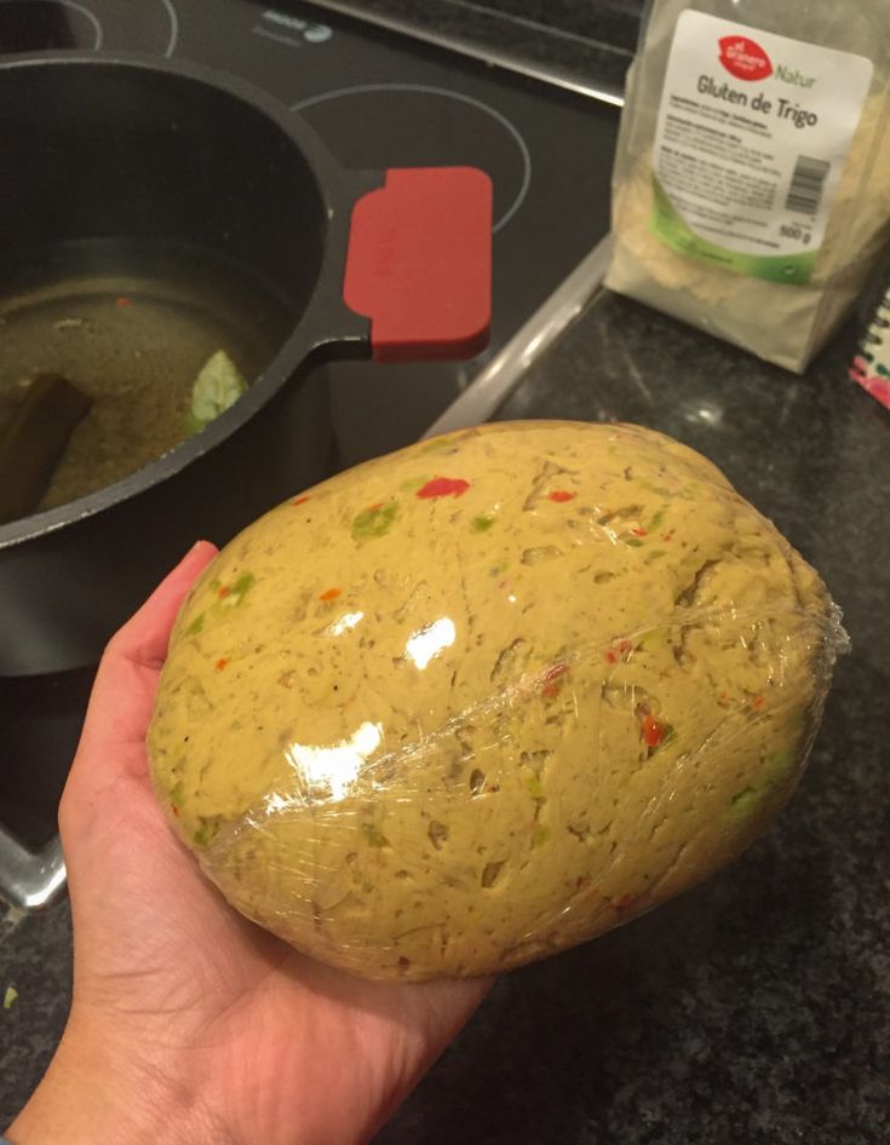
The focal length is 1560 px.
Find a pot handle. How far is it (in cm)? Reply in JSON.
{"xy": [423, 264], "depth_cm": 68.4}
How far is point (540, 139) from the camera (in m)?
0.934
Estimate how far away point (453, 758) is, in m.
0.514
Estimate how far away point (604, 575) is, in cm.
52.4
